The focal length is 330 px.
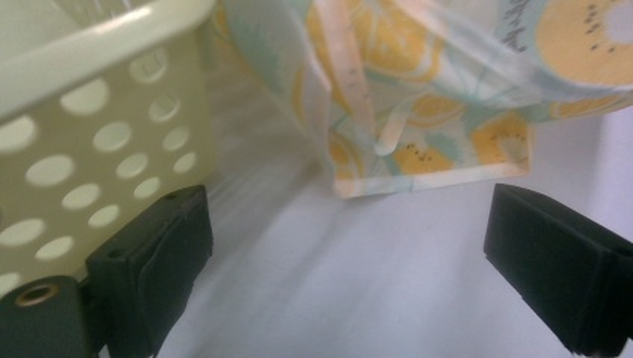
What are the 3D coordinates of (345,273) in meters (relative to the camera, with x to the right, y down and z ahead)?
(0.011, 0.038, 0.129)

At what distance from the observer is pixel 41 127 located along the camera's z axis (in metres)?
0.065

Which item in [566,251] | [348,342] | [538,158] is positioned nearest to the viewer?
[566,251]

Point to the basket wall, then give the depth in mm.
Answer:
[96, 149], 81 mm

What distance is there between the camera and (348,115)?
99mm

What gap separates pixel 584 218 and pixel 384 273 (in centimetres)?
7.4

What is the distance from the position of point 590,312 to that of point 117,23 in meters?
0.107

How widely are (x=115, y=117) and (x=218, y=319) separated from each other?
7.6 cm

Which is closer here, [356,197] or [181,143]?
[181,143]

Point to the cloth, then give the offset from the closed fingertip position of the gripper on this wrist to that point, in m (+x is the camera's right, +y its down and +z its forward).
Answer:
(433, 160), offset (0.048, -0.017, 0.047)

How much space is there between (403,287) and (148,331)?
0.097 m

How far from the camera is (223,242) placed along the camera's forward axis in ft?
0.419

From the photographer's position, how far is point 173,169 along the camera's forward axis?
0.115 metres

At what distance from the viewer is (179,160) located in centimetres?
11.4

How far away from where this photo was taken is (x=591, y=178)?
0.571 feet

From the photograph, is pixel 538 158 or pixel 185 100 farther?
pixel 538 158

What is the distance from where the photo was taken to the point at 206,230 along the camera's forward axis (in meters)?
0.089

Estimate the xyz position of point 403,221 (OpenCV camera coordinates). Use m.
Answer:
(0.039, 0.019, 0.144)

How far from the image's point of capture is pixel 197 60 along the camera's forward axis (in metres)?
0.085
